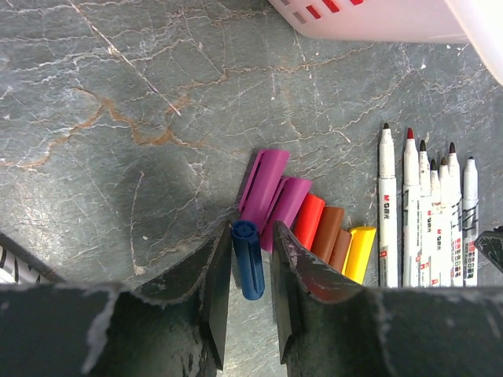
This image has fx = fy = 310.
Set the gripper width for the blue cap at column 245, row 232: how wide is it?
Maybe 1.1 cm.
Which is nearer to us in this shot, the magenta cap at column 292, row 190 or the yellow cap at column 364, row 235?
The magenta cap is closer.
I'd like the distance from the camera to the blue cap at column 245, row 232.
About 14.3 cm from the camera.
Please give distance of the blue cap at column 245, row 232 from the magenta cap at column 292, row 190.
~3.2 cm
